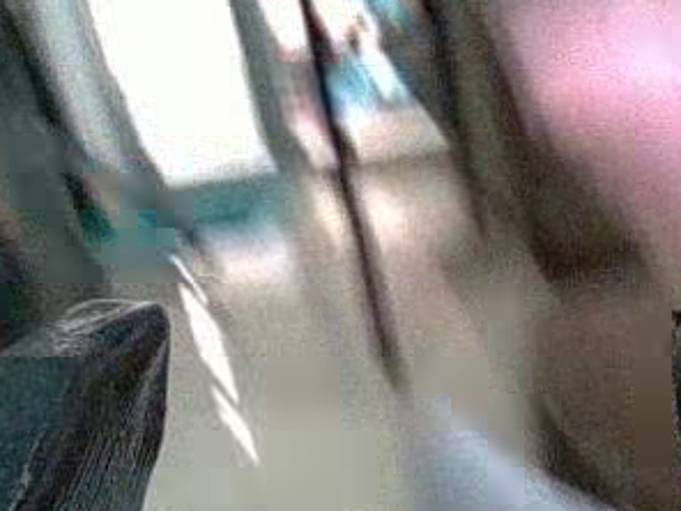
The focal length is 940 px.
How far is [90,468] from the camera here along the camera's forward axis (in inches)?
2.96

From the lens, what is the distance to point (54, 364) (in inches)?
3.12

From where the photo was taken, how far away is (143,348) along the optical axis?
93mm

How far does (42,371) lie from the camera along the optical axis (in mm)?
78

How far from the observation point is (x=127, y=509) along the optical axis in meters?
0.09
